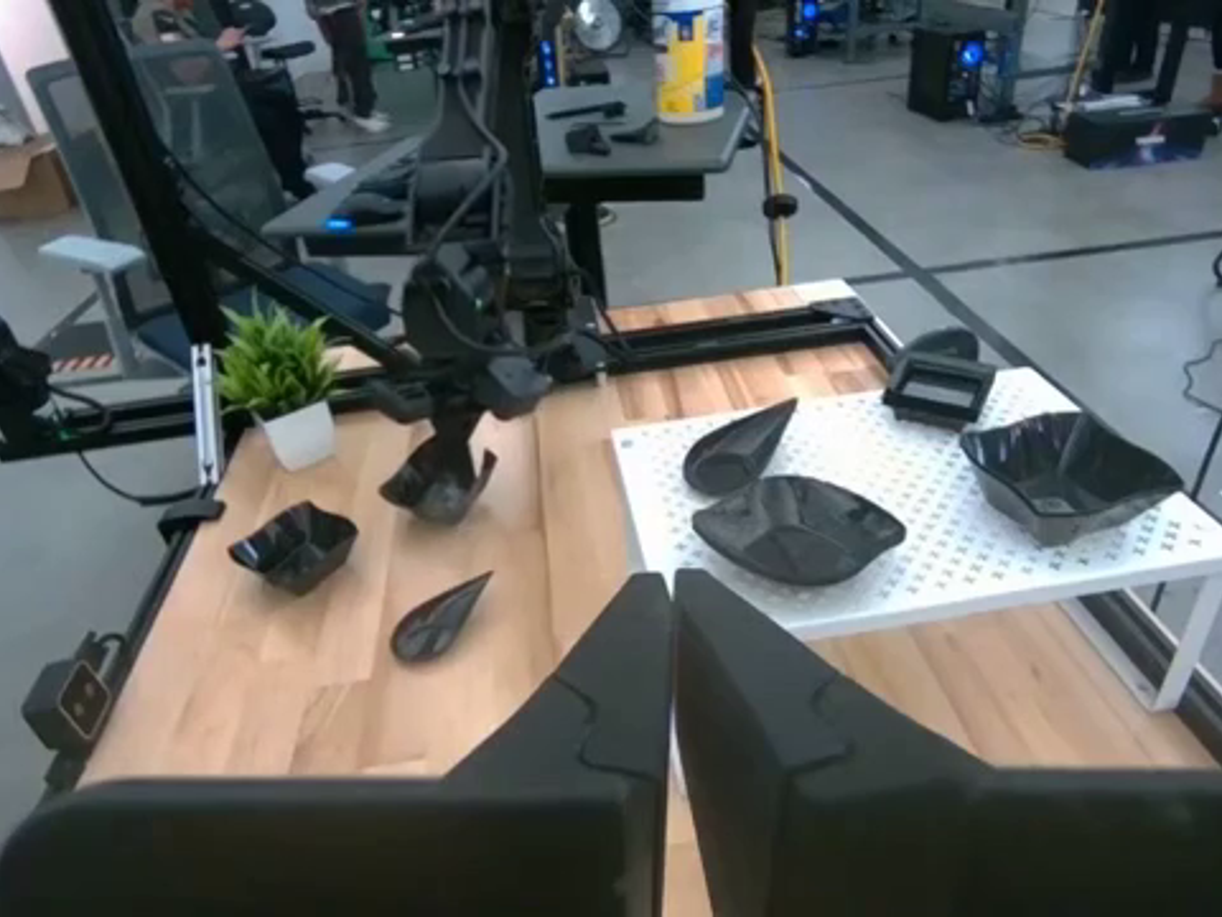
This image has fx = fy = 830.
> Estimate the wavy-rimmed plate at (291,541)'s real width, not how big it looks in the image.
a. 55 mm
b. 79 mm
b
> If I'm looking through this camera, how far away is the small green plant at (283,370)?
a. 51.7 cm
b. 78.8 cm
b
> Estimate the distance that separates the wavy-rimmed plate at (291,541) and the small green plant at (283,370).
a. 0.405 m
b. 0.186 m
b
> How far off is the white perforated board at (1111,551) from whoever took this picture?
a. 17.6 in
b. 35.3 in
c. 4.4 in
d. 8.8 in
a
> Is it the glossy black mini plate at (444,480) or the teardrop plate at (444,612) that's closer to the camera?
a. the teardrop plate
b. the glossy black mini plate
a
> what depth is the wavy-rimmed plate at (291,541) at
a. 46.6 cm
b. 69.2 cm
b
